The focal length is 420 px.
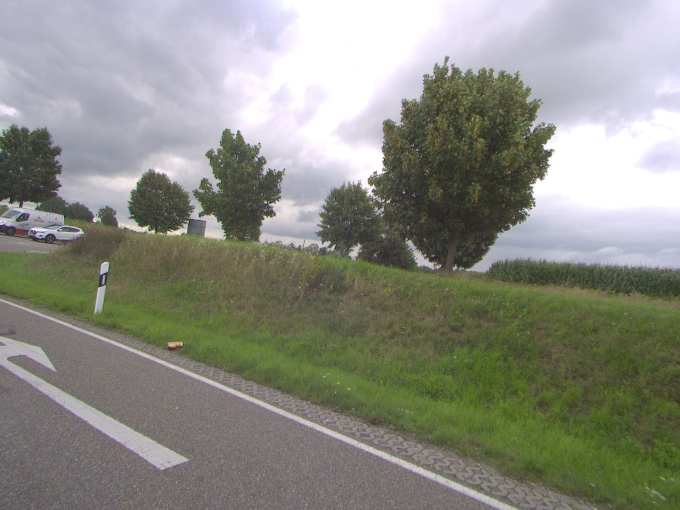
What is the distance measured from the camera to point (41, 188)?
44.7 m

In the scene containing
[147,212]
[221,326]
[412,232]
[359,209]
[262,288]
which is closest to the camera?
[221,326]

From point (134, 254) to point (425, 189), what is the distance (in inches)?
453

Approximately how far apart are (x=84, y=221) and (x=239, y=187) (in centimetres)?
5181

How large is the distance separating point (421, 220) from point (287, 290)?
9.20 meters

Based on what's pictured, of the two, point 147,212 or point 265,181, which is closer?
point 265,181

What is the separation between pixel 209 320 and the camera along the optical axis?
9037mm

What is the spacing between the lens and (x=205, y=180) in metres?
21.1

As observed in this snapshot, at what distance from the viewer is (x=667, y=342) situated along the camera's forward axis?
5.96 m

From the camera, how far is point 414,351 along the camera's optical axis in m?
6.96

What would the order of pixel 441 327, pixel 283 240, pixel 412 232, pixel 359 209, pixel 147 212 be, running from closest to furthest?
pixel 441 327 < pixel 283 240 < pixel 412 232 < pixel 359 209 < pixel 147 212

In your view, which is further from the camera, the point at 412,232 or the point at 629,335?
the point at 412,232

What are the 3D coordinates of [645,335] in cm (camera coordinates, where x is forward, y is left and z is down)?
(617, -438, 111)

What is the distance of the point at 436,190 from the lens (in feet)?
54.6

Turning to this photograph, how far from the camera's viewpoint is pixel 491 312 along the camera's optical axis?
7456 mm

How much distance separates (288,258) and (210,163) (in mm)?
12706

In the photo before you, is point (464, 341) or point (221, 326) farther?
point (221, 326)

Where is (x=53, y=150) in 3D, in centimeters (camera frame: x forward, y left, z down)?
(4627, 3225, -1136)

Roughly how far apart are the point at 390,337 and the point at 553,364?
8.59ft

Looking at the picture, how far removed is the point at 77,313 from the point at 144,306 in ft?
7.48

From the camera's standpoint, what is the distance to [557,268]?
971 inches

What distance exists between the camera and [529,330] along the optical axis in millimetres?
6801

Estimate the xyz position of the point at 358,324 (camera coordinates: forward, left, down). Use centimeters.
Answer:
(811, -35, 130)
